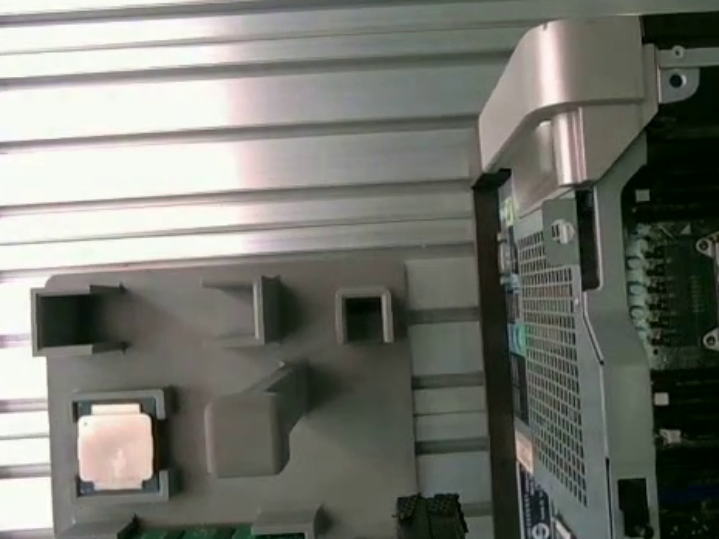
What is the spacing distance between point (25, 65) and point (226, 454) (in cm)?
30.1

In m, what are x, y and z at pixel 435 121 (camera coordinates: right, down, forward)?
(0.047, -0.092, 0.379)

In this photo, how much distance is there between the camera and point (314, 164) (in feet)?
1.249

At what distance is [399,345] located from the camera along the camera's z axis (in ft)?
1.207

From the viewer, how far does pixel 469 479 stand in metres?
0.368

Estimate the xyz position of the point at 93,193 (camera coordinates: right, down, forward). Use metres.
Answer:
(-0.164, -0.047, 0.386)

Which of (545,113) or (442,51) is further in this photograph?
(442,51)

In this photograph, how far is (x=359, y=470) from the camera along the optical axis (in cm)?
36.5

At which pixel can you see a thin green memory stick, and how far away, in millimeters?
(192, 535), 354 millimeters

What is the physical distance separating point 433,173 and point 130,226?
0.189m

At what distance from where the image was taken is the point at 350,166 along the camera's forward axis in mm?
380

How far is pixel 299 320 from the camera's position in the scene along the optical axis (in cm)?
37.1

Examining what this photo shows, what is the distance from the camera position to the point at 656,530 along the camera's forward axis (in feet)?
0.653

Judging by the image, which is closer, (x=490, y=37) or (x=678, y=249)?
(x=678, y=249)

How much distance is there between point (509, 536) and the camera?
1.146 feet

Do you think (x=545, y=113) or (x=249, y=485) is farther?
(x=249, y=485)

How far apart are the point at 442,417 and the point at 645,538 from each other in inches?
7.09

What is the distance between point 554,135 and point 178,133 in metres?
0.249
